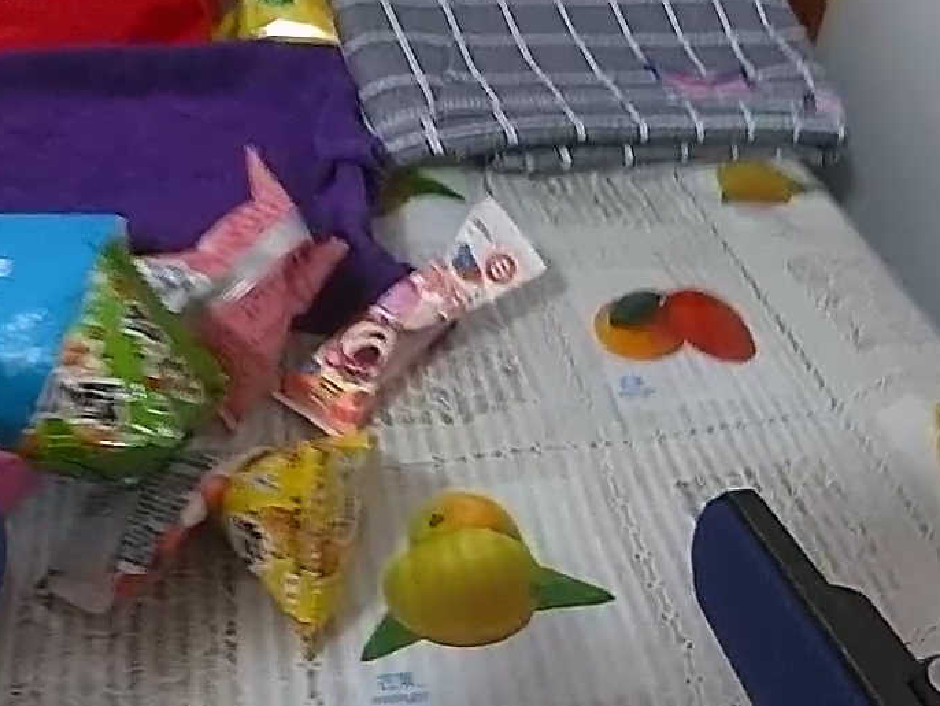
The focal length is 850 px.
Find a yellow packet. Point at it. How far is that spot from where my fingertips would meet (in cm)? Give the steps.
Where the fingertips would meet: pixel (358, 488), depth ≈ 12.9 cm
Yellow packet: pixel (282, 507), depth ≈ 24.1 cm
Ahead = object depth − fingertip depth = 24.1 − 12.9 = 11.2 cm
Right of the fingertips ≈ -2.1 cm
Down from the fingertips ≈ 3.8 cm
Distance = √(ahead² + right² + down²) = √(11.2² + (-2.1)² + 3.8²) = 12.0 cm
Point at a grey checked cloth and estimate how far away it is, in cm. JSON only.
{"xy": [520, 30], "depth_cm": 52.5}
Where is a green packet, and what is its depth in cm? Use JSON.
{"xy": [130, 384], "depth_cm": 24.4}
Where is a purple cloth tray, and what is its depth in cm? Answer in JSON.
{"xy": [139, 136], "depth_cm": 48.7}
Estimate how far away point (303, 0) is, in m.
0.54
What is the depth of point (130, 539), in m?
0.25
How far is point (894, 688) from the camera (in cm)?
6.2
